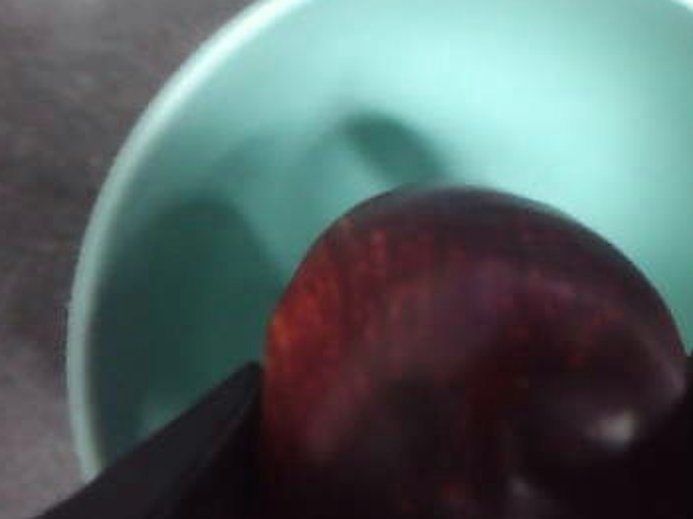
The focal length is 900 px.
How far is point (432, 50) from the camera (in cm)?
16.7
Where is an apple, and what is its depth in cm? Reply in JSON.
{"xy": [476, 444], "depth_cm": 9.5}
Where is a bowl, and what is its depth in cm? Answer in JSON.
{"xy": [559, 72], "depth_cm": 17.1}
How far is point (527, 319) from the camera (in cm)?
10.1
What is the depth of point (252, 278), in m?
0.17
